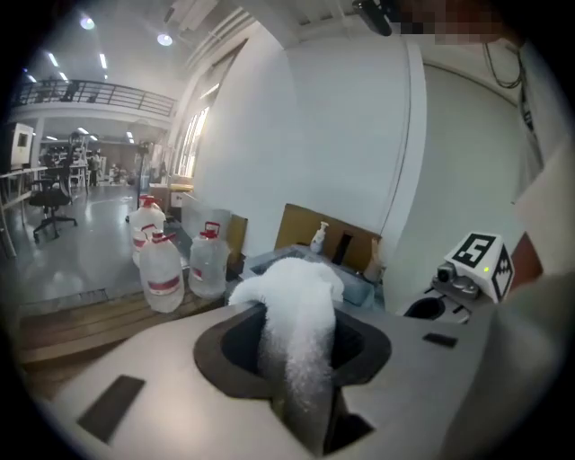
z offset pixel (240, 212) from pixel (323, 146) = 443 mm
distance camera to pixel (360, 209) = 678 mm
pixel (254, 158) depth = 1060 mm
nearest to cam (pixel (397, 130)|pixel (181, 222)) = pixel (397, 130)
